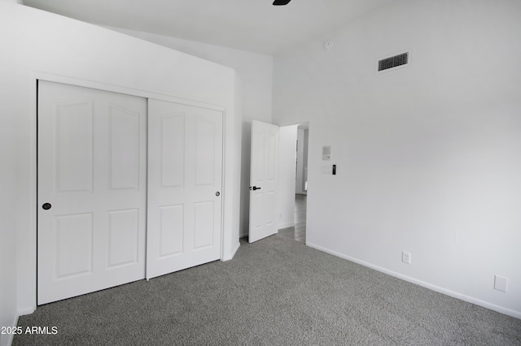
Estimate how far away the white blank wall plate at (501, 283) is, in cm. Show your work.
Edge pixels: (500, 276), (500, 291)
Physical size ≈ 14.4 cm
Apparent size = 291 - 276 = 15 px
Focal length ≈ 250 px
Distance from the camera = focal length * physical size / apparent size = 250 * 14.4 / 15 = 240.0 cm
